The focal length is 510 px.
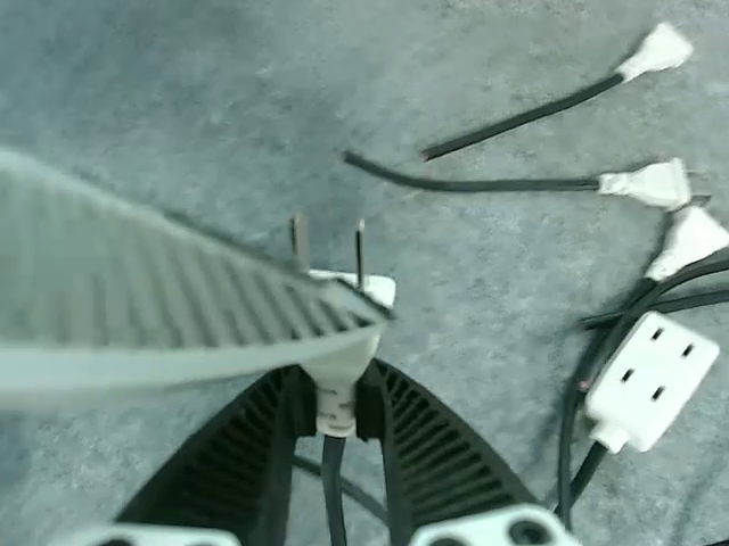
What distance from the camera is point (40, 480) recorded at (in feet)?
0.62

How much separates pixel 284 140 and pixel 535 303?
0.14 m

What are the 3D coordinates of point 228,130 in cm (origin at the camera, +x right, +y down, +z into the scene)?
(-6.9, -6.7, 23.9)

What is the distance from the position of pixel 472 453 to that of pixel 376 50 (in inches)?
8.76

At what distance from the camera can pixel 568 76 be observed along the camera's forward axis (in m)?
0.27

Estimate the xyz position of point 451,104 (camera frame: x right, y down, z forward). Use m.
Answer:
(0.036, -0.084, 0.253)

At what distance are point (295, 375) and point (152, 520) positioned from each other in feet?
0.14

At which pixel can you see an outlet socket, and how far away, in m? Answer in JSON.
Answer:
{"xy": [649, 380], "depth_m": 0.199}

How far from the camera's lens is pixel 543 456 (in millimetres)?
204

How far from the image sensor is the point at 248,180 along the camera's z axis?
9.13 inches

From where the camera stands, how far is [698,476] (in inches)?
8.10

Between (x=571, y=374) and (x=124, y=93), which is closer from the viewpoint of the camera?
(x=571, y=374)

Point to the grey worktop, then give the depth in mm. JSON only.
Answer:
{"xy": [172, 91], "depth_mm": 244}

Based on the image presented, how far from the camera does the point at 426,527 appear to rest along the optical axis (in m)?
0.08

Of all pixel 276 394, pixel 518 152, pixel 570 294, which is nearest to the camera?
pixel 276 394

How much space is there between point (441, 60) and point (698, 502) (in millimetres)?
228

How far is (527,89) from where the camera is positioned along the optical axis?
260 millimetres

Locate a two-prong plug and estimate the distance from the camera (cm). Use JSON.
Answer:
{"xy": [338, 407], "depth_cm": 12.0}

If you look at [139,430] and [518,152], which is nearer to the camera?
[139,430]

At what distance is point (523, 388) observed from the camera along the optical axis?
212 millimetres
